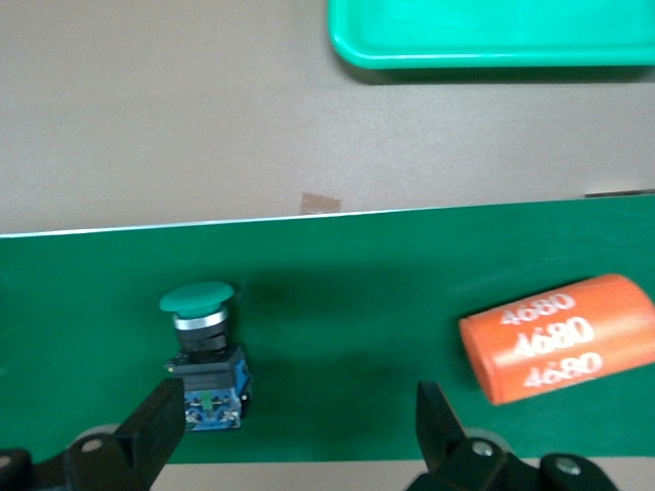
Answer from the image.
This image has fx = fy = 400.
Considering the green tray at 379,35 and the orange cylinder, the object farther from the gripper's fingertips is the green tray.
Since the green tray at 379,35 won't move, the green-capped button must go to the right in the image to meet it.
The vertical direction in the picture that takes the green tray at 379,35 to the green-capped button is down.
